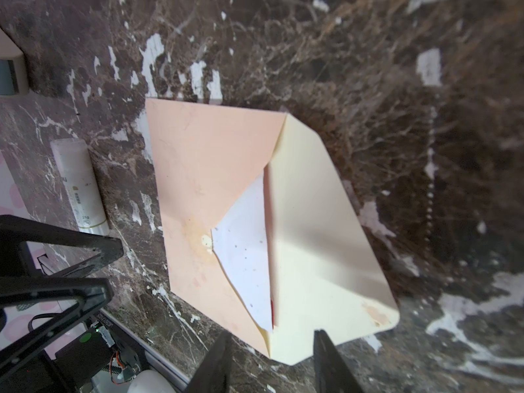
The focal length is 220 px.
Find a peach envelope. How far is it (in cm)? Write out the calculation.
Location: (204, 170)
Opposite edges: (195, 103), (311, 355)
Span in pixels = √((311 − 195)² + (355 − 103)²) = 277 px
Real span ≈ 16.2 cm
Distance from the camera = focal length × real span / span in pixels = 220 × 16.2 / 277 = 12.9 cm
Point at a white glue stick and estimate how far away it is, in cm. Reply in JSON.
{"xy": [78, 184], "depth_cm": 21.2}
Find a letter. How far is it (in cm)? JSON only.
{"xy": [248, 254], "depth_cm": 14.2}
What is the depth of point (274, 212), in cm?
12.2
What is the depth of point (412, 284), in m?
0.099
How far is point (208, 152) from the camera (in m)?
0.130
